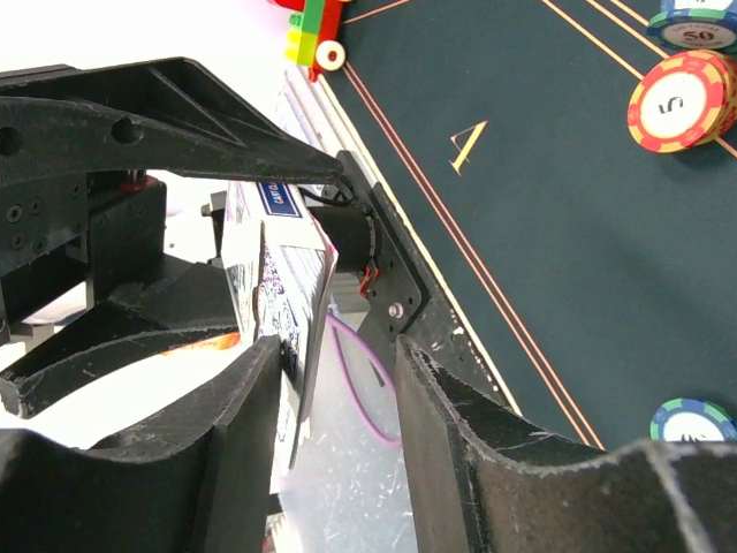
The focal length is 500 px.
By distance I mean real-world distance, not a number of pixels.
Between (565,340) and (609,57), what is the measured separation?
0.16 metres

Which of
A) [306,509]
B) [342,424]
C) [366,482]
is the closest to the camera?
[366,482]

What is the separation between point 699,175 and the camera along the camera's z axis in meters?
0.24

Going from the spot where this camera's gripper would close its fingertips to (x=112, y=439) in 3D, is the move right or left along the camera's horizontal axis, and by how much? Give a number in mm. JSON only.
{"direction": "left", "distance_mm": 28}

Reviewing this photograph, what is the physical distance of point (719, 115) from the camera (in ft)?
0.69

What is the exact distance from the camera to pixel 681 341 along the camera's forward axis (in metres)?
0.25

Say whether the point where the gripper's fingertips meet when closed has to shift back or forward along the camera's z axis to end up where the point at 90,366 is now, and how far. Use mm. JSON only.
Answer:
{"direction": "forward", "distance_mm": 36}

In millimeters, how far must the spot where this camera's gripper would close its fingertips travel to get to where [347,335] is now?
384

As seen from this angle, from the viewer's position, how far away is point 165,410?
87 mm

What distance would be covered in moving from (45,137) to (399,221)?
0.34 metres

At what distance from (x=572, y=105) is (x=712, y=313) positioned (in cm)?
13.5

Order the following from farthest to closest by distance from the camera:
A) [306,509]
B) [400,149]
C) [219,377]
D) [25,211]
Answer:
[306,509] → [400,149] → [25,211] → [219,377]

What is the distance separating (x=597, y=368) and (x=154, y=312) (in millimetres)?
238

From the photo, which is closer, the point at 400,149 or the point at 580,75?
the point at 580,75

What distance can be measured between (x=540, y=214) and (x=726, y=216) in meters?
0.10

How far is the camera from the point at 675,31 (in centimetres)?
22.2

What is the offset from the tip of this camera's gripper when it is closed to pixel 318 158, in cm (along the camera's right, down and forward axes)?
(-1.0, -7.4, 4.5)

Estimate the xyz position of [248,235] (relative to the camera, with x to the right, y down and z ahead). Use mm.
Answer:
(-44, -15, 179)

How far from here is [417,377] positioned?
107 millimetres

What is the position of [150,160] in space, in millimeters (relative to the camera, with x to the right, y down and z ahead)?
(-70, -37, 157)

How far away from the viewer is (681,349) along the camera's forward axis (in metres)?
0.25

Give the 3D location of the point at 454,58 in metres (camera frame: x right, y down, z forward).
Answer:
(0.063, -0.163, 0.378)

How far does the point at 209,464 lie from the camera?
6.4cm

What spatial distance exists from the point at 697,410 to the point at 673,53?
16.9 centimetres

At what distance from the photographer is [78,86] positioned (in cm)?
15.0

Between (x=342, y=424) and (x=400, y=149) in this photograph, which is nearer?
(x=400, y=149)

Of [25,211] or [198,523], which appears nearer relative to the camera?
[198,523]
